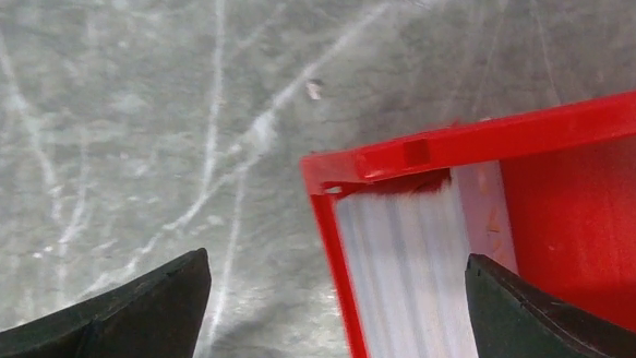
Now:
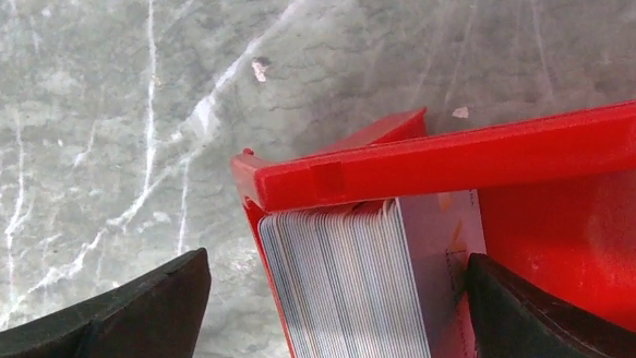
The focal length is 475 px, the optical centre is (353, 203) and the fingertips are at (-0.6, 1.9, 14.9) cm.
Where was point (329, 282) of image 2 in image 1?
[396, 250]
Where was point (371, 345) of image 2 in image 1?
[429, 304]
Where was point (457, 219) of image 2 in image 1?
[491, 205]
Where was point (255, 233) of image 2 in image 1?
[325, 217]
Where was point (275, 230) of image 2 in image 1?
[352, 208]
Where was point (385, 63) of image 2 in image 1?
[422, 83]
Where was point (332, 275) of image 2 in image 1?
[399, 245]
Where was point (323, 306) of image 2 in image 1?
[390, 272]
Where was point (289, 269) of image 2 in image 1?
[362, 241]
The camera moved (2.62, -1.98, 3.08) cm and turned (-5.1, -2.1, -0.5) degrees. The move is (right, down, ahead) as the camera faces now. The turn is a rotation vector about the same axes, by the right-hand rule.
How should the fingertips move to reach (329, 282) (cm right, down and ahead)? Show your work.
Same point in image 1: (396, 250)
Lens distortion: small
Without the rotation = (396, 250) rotated by (5.1, 2.1, 0.5) degrees = (413, 208)
Shift in x = 413 - 329 = 84 px
Pixels from centre = 413 - 353 = 60 px
Depth = (focal length * move right - pixels from centre * move ahead) / shift = (475 * 2.62 - 60 * 3.08) / 84 = (1244.5 - 184.8) / 84 = 1059.7 / 84 = 12.6 cm
Right of the camera = (x - centre x) * depth / focal length = (329 - 353) * 12.6 / 475 = -0.6 cm
Down from the camera = (y - centre y) * depth / focal length = (282 - 203) * 12.6 / 475 = 2.1 cm
From the fingertips = (right, down, depth) - fingertips = (-0.6, 2.1, 12.6) - (-0.6, 1.9, 14.9) = (0.0, 0.2, -2.3) cm
Would the fingertips close on that exact spot? maybe
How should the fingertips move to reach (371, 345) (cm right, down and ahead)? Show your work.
Same point in image 1: (429, 304)
Lens distortion: small
Without the rotation = (429, 304) rotated by (5.1, 2.1, 0.5) degrees = (445, 262)
Shift in y = 262 - 345 = -83 px
Pixels from centre = 262 - 203 = 59 px
Depth = (focal length * move down - pixels from centre * move ahead) / shift = (475 * (-1.98) - 59 * 3.08) / (-83) = (-940.5 - 181.72) / (-83) = -1122.22 / (-83) = 13.5 cm
Right of the camera = (x - centre x) * depth / focal length = (371 - 353) * 13.5 / 475 = 0.5 cm
Down from the camera = (y - centre y) * depth / focal length = (345 - 203) * 13.5 / 475 = 4.0 cm
From the fingertips = (right, down, depth) - fingertips = (0.5, 4.0, 13.5) - (-0.6, 1.9, 14.9) = (1.1, 2.1, -1.4) cm
Would the fingertips close on that exact spot? maybe
